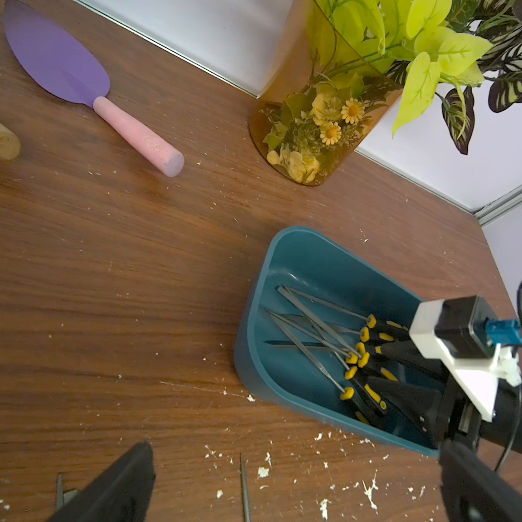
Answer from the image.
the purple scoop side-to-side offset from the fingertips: 0.241 metres left.
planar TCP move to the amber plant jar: 0.041 metres right; 0.116 metres up.
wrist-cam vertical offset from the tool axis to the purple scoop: 0.145 metres up.
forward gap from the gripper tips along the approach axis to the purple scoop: 0.298 metres.
